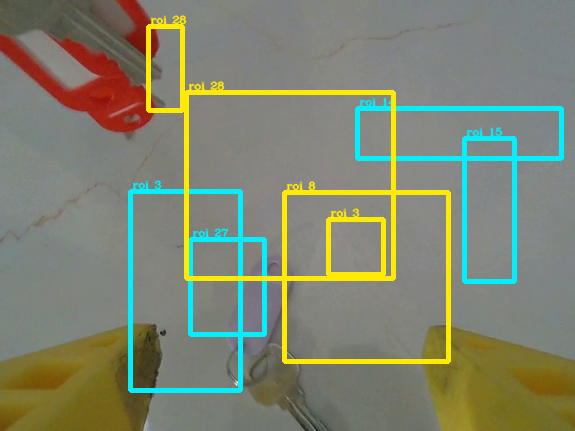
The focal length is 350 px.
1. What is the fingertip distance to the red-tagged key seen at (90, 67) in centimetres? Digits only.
11.3
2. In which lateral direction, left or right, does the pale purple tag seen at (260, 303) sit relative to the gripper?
left
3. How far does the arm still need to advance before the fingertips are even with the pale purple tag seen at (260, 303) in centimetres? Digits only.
6.4
